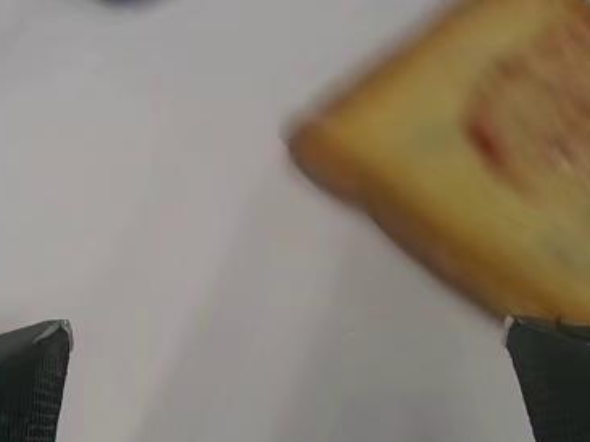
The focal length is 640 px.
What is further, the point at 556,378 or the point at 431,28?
the point at 431,28

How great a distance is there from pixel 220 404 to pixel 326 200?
0.079 meters

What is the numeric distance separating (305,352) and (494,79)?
108 millimetres

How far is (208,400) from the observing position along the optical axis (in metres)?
0.187

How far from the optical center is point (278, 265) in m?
0.211

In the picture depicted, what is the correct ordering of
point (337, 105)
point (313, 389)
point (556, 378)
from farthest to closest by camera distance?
1. point (337, 105)
2. point (313, 389)
3. point (556, 378)

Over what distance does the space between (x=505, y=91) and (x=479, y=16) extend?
0.111 ft

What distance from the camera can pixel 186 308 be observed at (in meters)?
0.205

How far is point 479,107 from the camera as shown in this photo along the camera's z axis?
0.213m

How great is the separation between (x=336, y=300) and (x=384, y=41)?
114mm

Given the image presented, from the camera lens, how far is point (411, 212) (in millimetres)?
198

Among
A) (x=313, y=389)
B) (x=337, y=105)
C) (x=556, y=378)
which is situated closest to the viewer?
(x=556, y=378)

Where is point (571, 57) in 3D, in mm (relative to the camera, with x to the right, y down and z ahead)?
(88, -52, 218)

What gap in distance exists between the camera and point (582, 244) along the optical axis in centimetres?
18.2

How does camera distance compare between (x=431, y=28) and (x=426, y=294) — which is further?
(x=431, y=28)

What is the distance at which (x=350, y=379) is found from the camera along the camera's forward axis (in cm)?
18.5

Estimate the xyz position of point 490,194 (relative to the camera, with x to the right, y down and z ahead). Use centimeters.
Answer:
(5.7, -0.7, 19.5)

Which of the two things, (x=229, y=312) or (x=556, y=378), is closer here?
(x=556, y=378)

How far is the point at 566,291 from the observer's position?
0.176m

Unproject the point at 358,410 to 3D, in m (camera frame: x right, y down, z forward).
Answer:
(0.018, 0.054, 0.180)

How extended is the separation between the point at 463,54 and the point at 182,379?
142mm

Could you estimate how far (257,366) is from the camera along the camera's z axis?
0.191 metres

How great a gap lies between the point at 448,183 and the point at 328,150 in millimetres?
40
